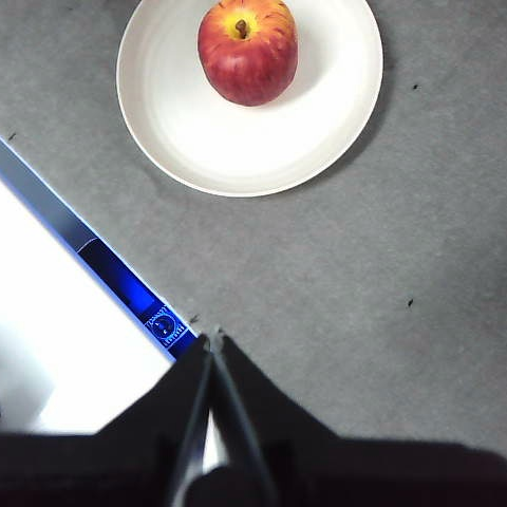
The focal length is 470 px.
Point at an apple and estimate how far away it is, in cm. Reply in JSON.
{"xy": [246, 36], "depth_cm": 32.3}
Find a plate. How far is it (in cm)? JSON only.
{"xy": [221, 147], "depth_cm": 37.6}
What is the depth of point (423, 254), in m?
0.352
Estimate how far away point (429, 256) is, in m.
0.352
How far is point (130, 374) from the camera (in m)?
0.370
